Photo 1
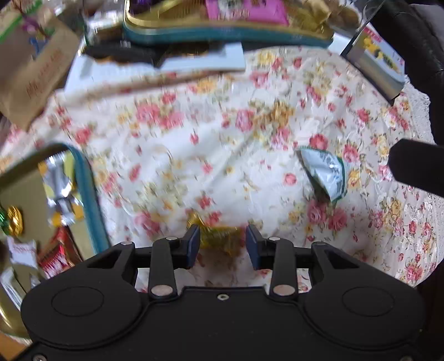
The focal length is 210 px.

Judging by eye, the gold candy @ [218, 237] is 190 mm from the camera.
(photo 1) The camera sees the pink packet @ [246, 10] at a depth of 187 mm.
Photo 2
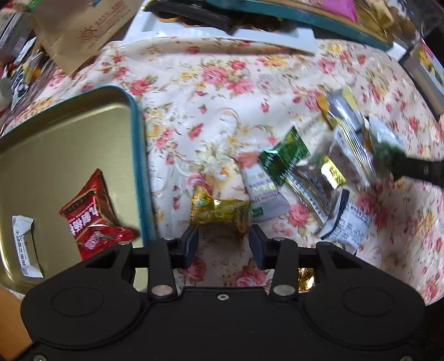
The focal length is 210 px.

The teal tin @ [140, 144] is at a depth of 168 mm.
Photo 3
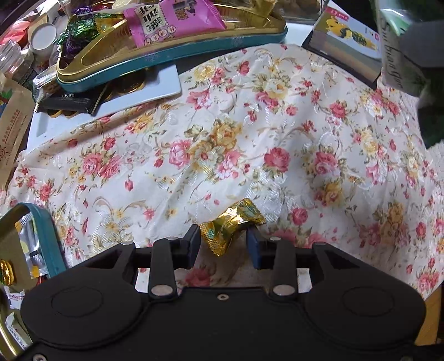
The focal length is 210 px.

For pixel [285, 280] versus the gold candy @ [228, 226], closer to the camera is pixel [285, 280].
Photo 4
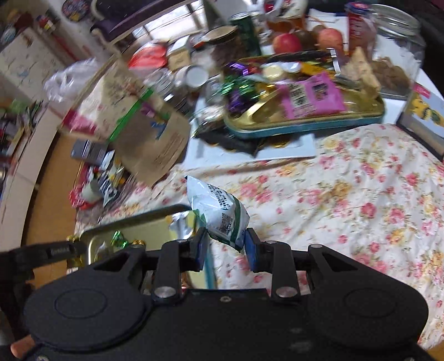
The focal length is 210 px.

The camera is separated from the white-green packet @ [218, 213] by 125 mm.
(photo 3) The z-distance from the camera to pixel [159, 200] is 178 mm.
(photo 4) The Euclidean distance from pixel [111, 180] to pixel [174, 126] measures 185 mm.
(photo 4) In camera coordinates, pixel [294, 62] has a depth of 310 mm.
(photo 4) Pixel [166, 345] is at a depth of 36 mm.
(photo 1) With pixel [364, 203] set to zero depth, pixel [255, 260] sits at -114 mm.
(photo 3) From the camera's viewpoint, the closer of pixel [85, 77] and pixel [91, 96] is pixel [85, 77].
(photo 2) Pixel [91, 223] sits 146 mm from the camera.
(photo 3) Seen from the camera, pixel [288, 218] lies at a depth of 175 mm.
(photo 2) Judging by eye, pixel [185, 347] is 39 mm from the camera.
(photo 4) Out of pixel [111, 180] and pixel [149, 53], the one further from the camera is pixel [149, 53].
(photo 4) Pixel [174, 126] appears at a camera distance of 387 mm.
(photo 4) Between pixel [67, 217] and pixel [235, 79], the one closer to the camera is pixel [235, 79].
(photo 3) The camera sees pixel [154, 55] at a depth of 178 mm.
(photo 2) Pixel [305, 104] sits 182 mm from the camera.
